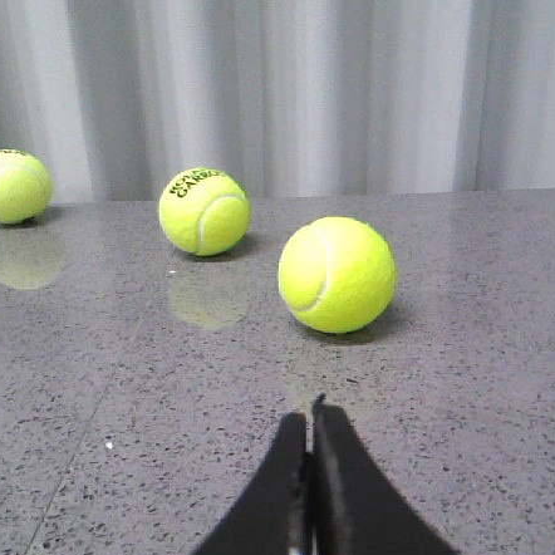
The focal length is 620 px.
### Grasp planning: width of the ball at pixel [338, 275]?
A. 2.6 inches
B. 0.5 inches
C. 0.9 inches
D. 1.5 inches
A. 2.6 inches

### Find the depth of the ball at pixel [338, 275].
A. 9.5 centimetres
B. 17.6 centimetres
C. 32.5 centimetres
C. 32.5 centimetres

